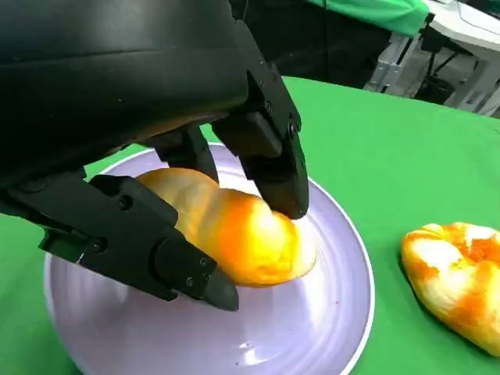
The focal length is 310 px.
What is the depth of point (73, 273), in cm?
16.4
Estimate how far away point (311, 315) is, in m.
0.195
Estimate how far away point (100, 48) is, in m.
0.057
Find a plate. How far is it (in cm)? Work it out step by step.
Position in the image: (302, 326)
Endpoints: (67, 351), (369, 265)
Apparent size = √((369 − 67)² + (351 − 265)²) = 314 px
Physical size ≈ 17.7 cm
Distance from the camera = focal length × physical size / apparent size = 310 × 17.7 / 314 = 17.5 cm
